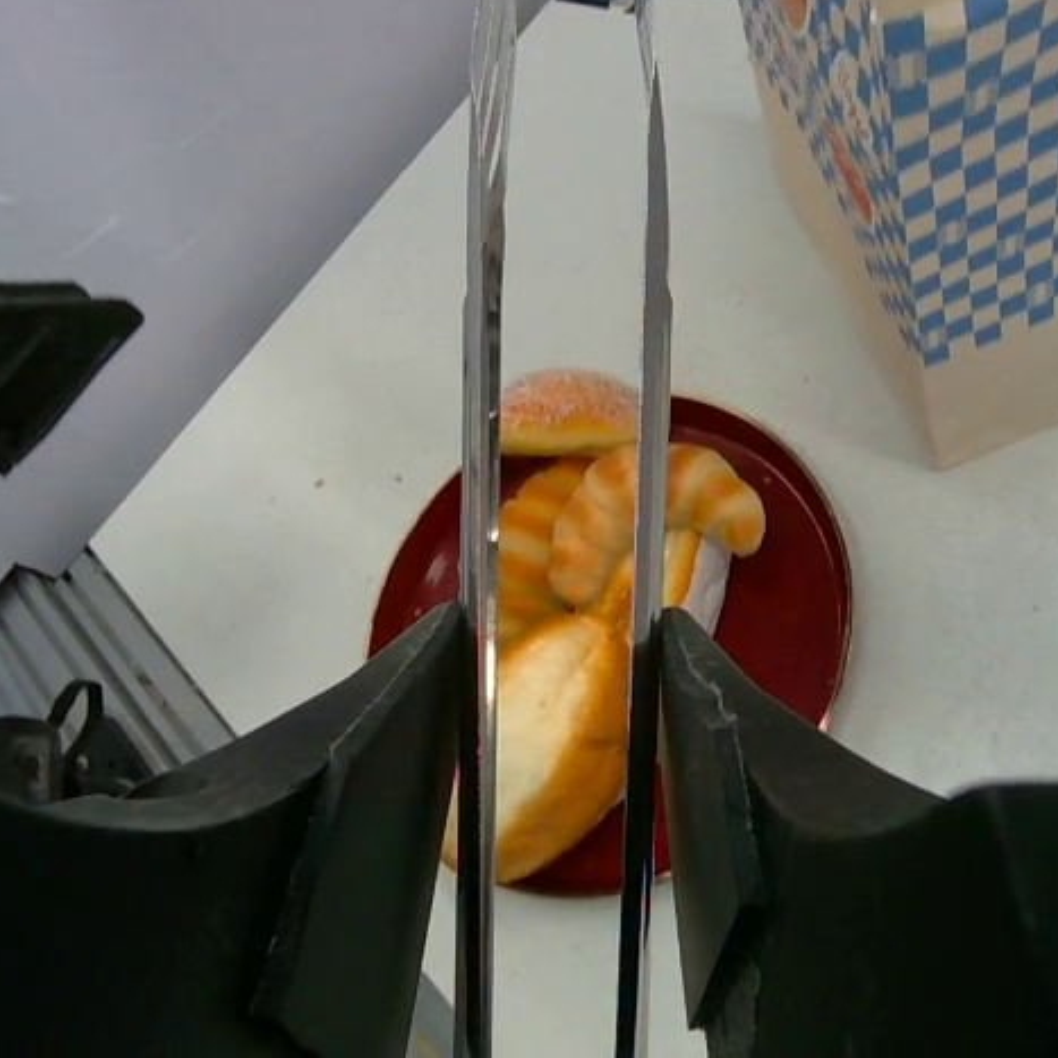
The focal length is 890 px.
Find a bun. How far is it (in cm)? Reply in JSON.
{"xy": [565, 673], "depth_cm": 42.3}
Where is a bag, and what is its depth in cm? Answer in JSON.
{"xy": [1029, 161], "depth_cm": 32.7}
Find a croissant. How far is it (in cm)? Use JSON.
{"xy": [712, 501], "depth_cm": 45.4}
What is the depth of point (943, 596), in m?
0.460
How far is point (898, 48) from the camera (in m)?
0.272
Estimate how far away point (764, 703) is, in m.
0.100
